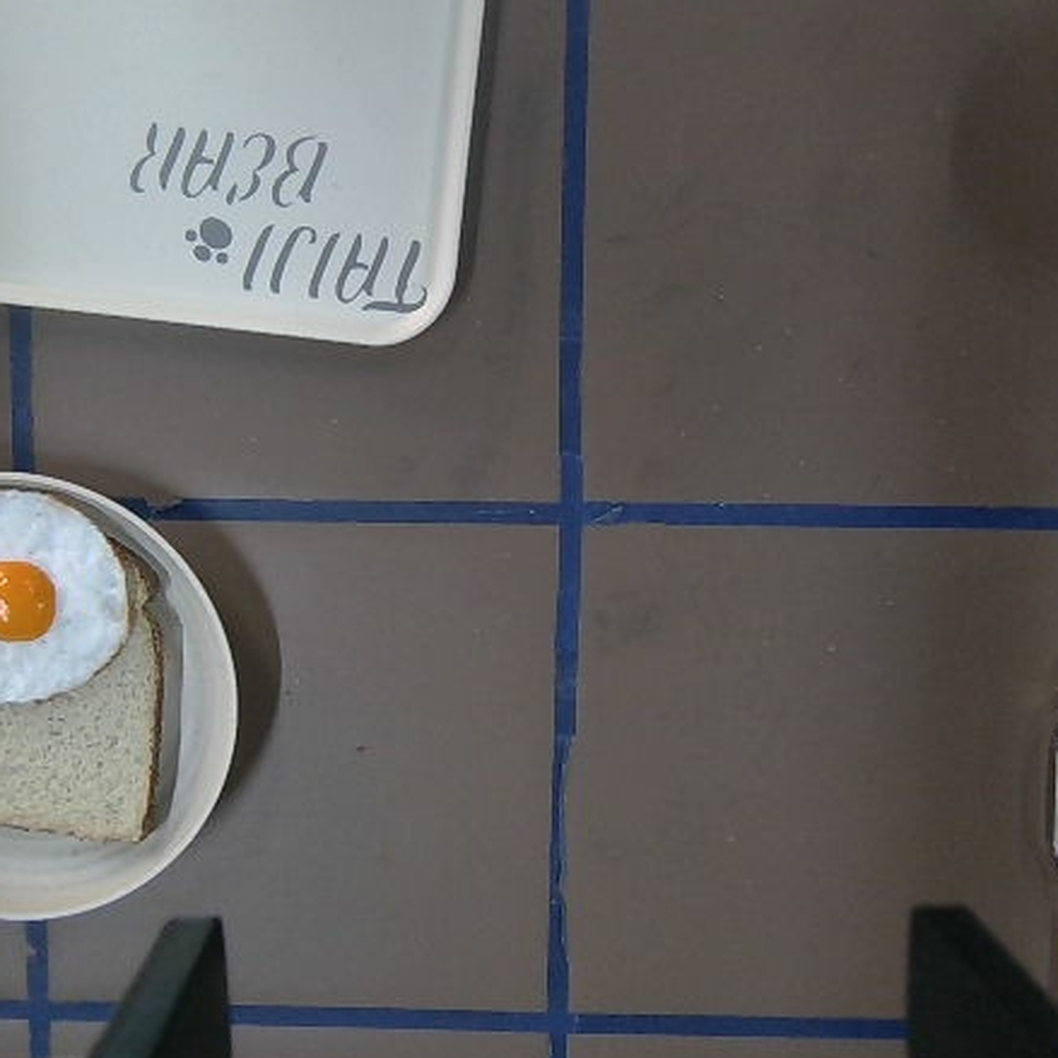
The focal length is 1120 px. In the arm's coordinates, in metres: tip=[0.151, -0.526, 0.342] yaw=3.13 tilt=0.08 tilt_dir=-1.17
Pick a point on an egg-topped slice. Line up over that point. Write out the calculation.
Egg-topped slice: at (25, 603)
Spot straight below the gripper: (532, 632)
Offset right in the image: about -0.216 m
Offset up in the image: about 0.021 m
Image right, in the arm's axes = (cos(yaw), sin(yaw)) = (cos(3.13), sin(3.13)) = (-1.000, 0.012)
Image up, in the arm's axes = (-sin(yaw), cos(yaw)) = (-0.012, -1.000)
Move = offset right * image right + offset up * image up = -0.216 * (-1.000, 0.012) + 0.021 * (-0.012, -1.000) = (0.216, -0.024) m
New position = tip + move = (0.151, -0.526) + (0.216, -0.024) = (0.367, -0.550) m
Length of the move = sqrt(0.216^2 + (-0.024)^2) = 0.217 m
Lined up before the move (within 0.02 m)? 0.217 >= 0.02, so no
